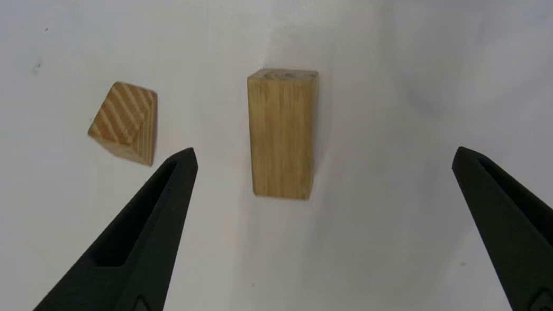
Question: How far off is point [392, 57] from whoever took this picture in millimeters?
Answer: Close to 164 mm.

Question: Range to point [45, 248] in millimeters?
Answer: I'd estimate 263 mm.

Question: Estimate the camera's range to point [6, 258]. In millimeters, please.
Answer: That's 277 mm.

Question: At what distance from the camera does point [268, 170] appear in millimeters?
Answer: 167 mm, roughly.

